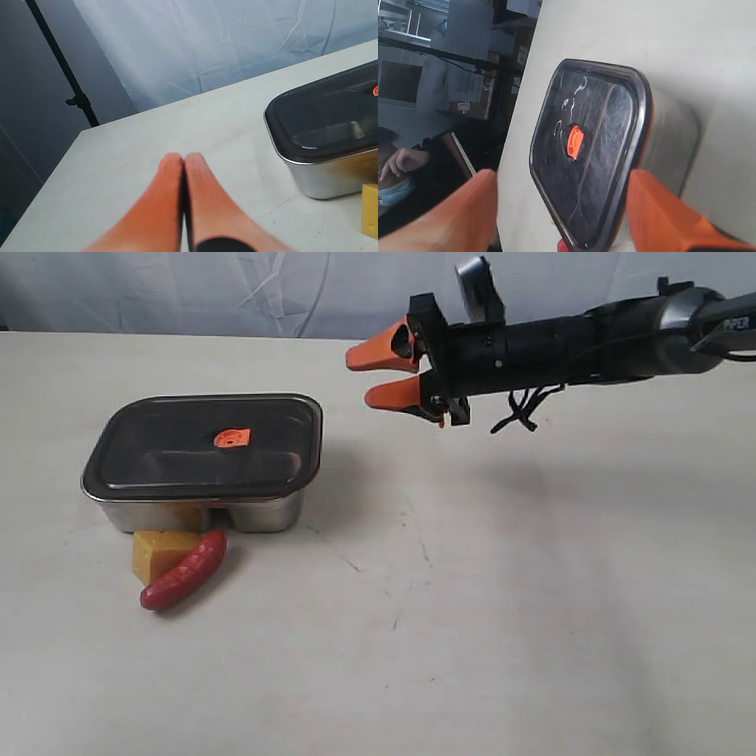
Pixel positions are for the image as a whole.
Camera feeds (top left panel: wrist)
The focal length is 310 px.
Q1. How far ahead of the fingertips, along the gripper's axis, is the box at pixel (332, 176) in inches?
A1. 6.6

Q2. Tell me the sideways offset of the box at pixel (332, 176) relative to the end effector. (in inches) Positive means right.
A2. 6.0

